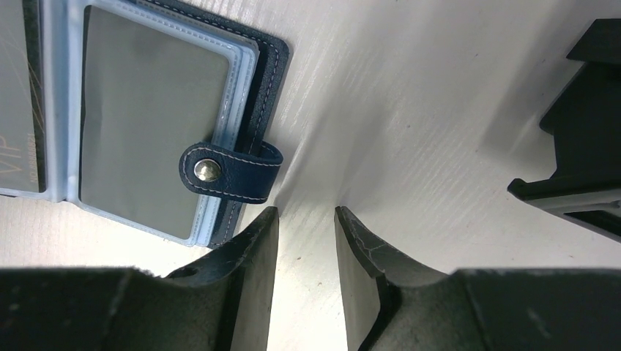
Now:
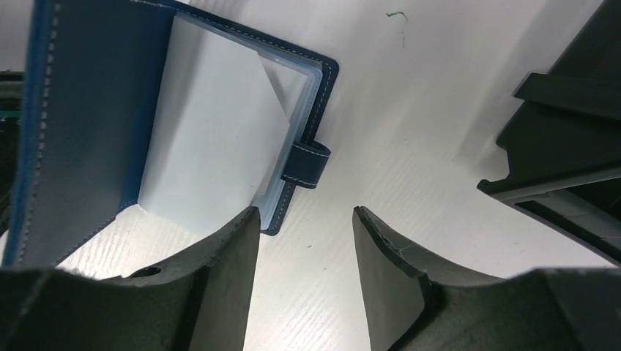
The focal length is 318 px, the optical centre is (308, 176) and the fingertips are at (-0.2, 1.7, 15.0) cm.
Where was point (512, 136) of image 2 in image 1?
[563, 116]
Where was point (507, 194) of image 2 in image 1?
[551, 201]
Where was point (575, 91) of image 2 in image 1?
out of view
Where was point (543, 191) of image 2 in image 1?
[607, 199]
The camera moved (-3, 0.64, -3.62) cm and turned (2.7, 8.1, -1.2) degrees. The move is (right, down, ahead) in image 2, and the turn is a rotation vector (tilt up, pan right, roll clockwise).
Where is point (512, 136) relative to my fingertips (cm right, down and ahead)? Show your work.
Same point in image 1: (563, 116)
Lens distortion: small
With the camera's turn undone = (563, 116) rotated by (-2.7, -8.1, 1.2) degrees = (496, 141)
Parallax in x = 496 − 512 = -16 px
Pixels from centre = 496 − 308 = 188 px
Depth = (focal length × move right − pixels from centre × move ahead) ÷ parallax = (318 × (-3) − 188 × (-3.62)) ÷ (-16) = (-954 − (-680.56)) ÷ (-16) = -273.44 ÷ (-16) = 17.1 cm
Right of the camera = (x − centre x) × depth ÷ focal length = (512 − 308) × 17.1 ÷ 318 = 11.0 cm
Down from the camera = (y − centre y) × depth ÷ focal length = (136 − 176) × 17.1 ÷ 318 = -2.2 cm
From the fingertips = (right, down, depth) − fingertips = (11.0, -2.2, 17.1) − (-0.2, 1.7, 15.0) = (11.2, -3.9, 2.1) cm
Would the fingertips close on that exact spot? no
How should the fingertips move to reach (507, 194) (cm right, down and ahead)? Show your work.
Same point in image 1: (551, 201)
Lens distortion: small
With the camera's turn undone = (551, 201) rotated by (-2.7, -8.1, 1.2) degrees = (487, 217)
Parallax in y = 217 − 194 = 23 px
Pixels from centre = 217 − 176 = 41 px
Depth = (focal length × move down − pixels from centre × move ahead) ÷ parallax = (318 × 0.64 − 41 × (-3.62)) ÷ 23 = (203.52 − (-148.42)) ÷ 23 = 351.94 ÷ 23 = 15.3 cm
Right of the camera = (x − centre x) × depth ÷ focal length = (507 − 308) × 15.3 ÷ 318 = 9.6 cm
Down from the camera = (y − centre y) × depth ÷ focal length = (194 − 176) × 15.3 ÷ 318 = 0.9 cm
From the fingertips = (right, down, depth) − fingertips = (9.6, 0.9, 15.3) − (-0.2, 1.7, 15.0) = (9.8, -0.8, 0.3) cm
Would the fingertips close on that exact spot? no
